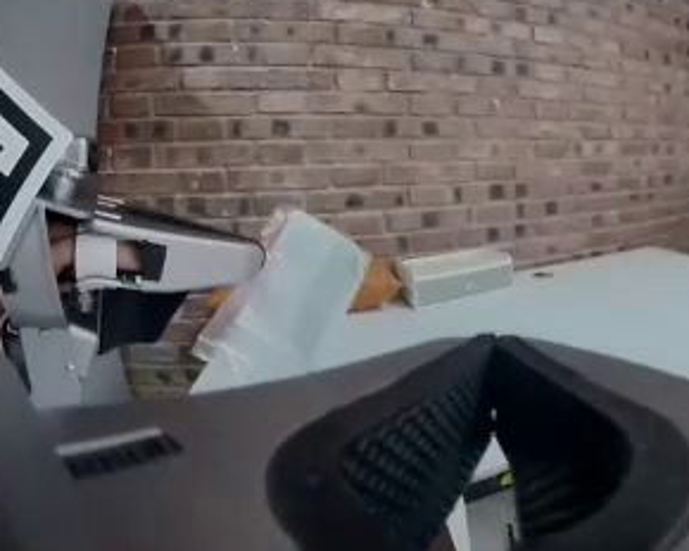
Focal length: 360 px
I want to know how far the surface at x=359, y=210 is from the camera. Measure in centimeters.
88.6 centimeters
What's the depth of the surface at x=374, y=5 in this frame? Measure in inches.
29.1 inches
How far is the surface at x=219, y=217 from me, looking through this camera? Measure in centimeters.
88.8 centimeters
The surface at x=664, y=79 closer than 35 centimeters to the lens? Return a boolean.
false
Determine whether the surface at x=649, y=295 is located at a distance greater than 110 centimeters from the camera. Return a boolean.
false
